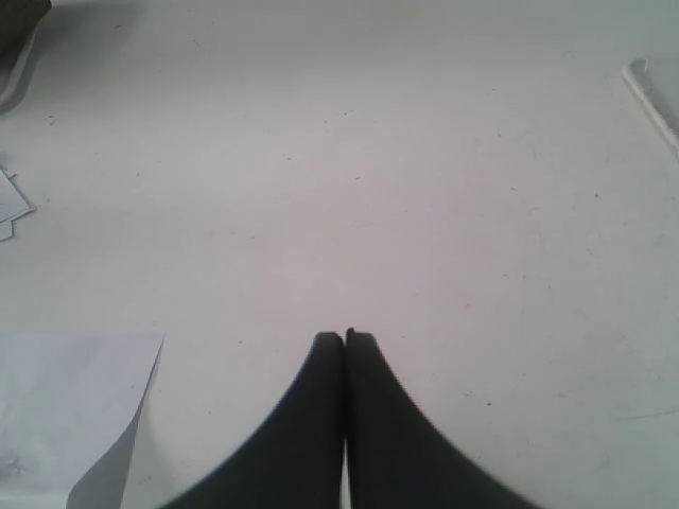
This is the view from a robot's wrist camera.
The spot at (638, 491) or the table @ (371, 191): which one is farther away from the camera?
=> The table @ (371, 191)
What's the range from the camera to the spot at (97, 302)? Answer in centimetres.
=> 30.2 centimetres
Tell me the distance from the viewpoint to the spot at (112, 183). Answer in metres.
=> 0.382 metres
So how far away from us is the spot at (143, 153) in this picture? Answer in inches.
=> 16.1 inches
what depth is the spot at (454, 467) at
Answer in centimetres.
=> 6.8 centimetres
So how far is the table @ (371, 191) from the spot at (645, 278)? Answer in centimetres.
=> 17.2 centimetres
